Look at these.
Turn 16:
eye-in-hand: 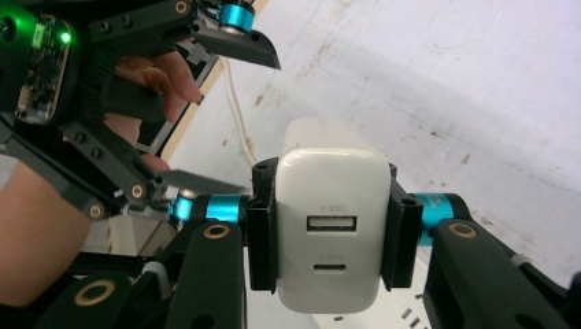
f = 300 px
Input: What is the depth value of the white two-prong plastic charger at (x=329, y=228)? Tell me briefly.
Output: Its depth is about 8.4 centimeters.
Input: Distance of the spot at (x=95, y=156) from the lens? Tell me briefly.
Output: Around 14.1 centimeters.
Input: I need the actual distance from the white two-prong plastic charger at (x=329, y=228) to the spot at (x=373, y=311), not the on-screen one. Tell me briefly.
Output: Just about 14.0 centimeters.
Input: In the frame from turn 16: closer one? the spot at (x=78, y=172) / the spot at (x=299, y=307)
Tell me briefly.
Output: The spot at (x=299, y=307) is nearer the lens.
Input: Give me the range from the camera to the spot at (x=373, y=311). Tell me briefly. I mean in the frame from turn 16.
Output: Roughly 19.2 centimeters.
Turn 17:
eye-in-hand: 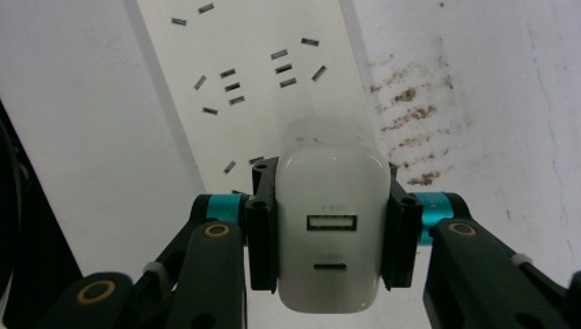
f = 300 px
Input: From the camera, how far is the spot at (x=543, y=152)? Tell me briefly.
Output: 14.7 centimeters from the camera.
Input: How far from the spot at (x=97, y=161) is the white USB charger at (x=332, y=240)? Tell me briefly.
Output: approx 17.4 centimeters
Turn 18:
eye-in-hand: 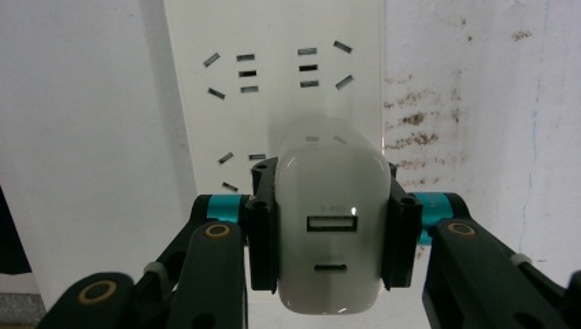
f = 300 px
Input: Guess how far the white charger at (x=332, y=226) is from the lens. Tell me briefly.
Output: Looks like 8.3 centimeters.
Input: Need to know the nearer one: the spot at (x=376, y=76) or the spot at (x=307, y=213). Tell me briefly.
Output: I'd say the spot at (x=307, y=213).
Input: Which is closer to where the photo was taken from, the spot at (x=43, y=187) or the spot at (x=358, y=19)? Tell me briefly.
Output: It looks like the spot at (x=358, y=19) is nearer.
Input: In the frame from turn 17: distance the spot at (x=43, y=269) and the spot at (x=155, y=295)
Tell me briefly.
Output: It comes to 22.2 centimeters.
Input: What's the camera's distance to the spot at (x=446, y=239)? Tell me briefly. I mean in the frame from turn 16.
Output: That's 6.7 centimeters.
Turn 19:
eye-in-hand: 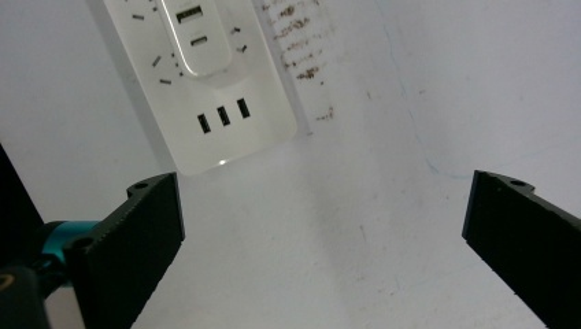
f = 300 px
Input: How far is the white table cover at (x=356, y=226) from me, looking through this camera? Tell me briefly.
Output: Depth: 23.5 centimeters.
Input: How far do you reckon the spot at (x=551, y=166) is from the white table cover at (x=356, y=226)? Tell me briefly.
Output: Around 15.5 centimeters.
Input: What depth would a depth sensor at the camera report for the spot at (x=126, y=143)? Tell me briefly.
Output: Maybe 22.7 centimeters.
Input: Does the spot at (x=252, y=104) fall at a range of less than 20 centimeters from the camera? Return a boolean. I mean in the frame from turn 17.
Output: True
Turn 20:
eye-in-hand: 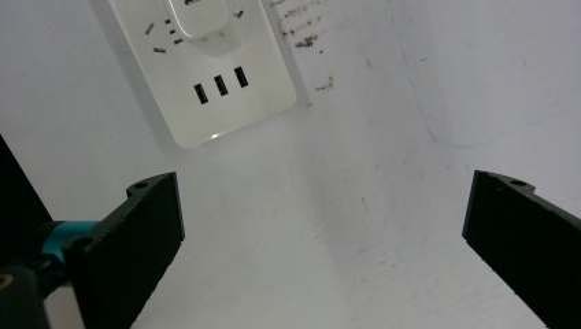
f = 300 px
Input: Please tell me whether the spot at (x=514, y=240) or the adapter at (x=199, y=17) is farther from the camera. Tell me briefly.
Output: That's the adapter at (x=199, y=17).
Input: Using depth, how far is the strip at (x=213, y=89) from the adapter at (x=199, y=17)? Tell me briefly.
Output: Estimated: 4.4 centimeters.
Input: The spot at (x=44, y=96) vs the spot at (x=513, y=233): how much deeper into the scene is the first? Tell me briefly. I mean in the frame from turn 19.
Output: It's 14.3 centimeters farther away.
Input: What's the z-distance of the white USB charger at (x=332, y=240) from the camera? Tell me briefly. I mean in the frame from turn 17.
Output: Somewhere near 8.4 centimeters.
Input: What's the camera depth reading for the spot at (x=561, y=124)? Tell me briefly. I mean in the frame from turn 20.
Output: Maybe 22.2 centimeters.
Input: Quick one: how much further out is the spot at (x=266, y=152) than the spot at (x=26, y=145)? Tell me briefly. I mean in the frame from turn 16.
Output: That's about 21.8 centimeters.
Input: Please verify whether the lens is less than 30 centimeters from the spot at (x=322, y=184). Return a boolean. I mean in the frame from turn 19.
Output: True
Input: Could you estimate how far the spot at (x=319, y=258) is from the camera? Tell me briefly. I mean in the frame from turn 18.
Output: Close to 8.6 centimeters.
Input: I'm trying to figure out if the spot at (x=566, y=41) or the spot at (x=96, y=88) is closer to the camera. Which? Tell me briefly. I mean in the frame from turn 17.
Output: It looks like the spot at (x=566, y=41) is nearer.
